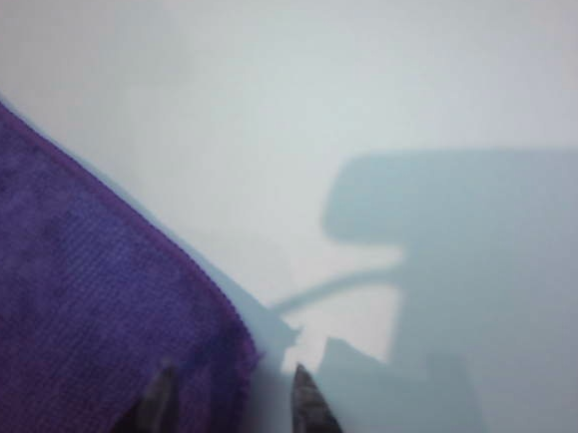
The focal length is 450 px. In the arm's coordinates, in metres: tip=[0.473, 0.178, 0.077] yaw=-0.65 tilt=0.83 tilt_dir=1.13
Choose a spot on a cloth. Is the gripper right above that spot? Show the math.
Cloth: pixel (76, 297)
Spot straight below the gripper: (273, 355)
Gap right in the picture ≈ -0.056 m
Gap up in the picture ≈ 0.014 m
Picture right, in the arm's axes = (cos(yaw), sin(yaw)) = (cos(-0.65), sin(-0.65)) = (0.796, -0.605)
Picture up, in the arm's axes = (-sin(yaw), cos(yaw)) = (0.605, 0.796)
Move = gap right × picture right + gap up × picture up = -0.056 × (0.796, -0.605) + 0.014 × (0.605, 0.796) = (-0.036, 0.045) m
Goal = tip + move = (0.473, 0.178) + (-0.036, 0.045) = (0.437, 0.223) m
Distance to move = √((-0.036)² + 0.045²) = 0.058 m
Lined up (within 0.02 m)? 0.058 ≥ 0.02, so no
